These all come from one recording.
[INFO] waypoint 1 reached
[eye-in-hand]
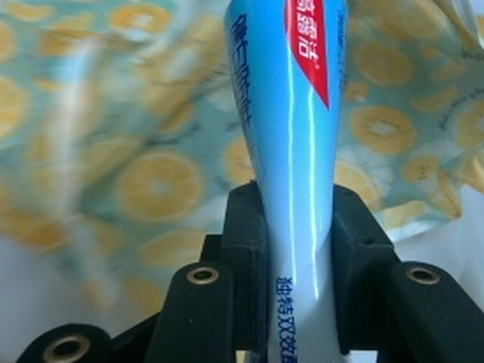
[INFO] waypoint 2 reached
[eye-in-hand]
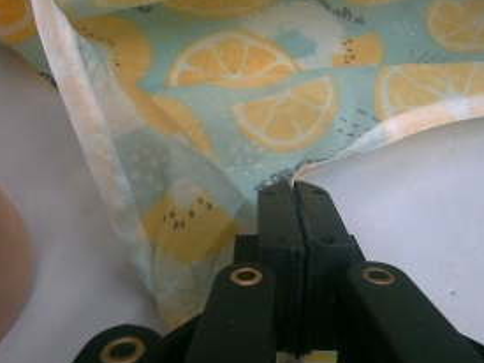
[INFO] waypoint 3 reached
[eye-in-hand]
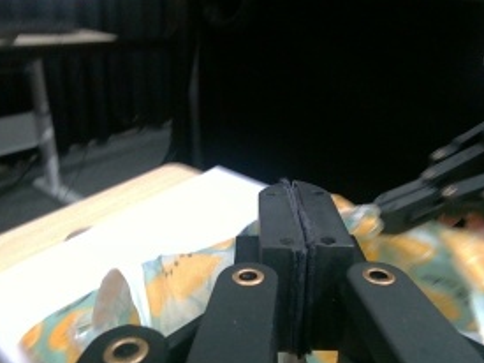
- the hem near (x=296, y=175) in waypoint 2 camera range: 0.104m
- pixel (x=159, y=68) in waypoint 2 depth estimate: 0.125m
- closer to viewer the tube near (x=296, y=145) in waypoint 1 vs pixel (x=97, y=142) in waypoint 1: The tube near (x=296, y=145) in waypoint 1
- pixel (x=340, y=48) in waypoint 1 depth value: 0.104m
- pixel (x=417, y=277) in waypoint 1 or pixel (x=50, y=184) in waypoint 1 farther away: Pixel (x=50, y=184) in waypoint 1
